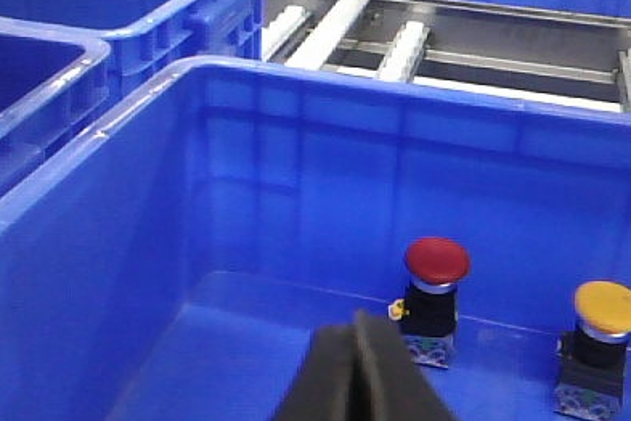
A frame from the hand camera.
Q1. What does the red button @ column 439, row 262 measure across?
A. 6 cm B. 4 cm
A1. B.

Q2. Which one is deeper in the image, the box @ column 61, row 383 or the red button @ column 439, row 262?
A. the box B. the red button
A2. B.

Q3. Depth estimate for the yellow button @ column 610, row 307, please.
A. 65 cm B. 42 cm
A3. B.

